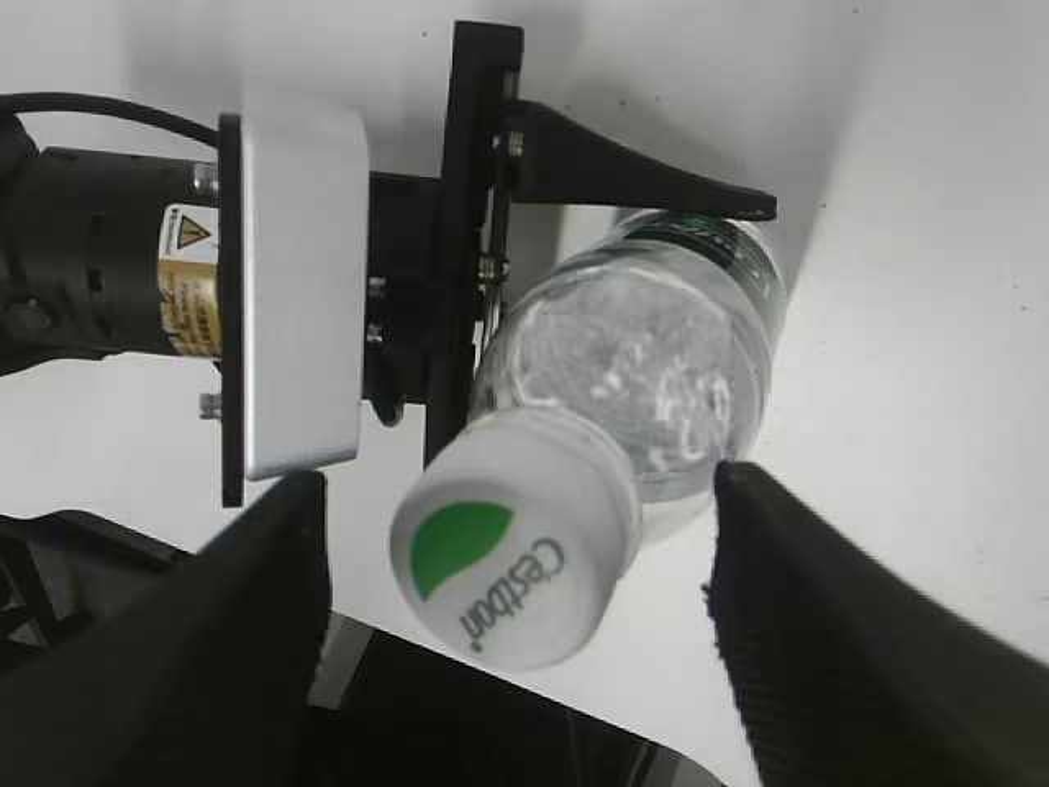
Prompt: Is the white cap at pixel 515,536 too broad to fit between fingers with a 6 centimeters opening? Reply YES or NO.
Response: NO.

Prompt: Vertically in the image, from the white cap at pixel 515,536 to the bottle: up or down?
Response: up

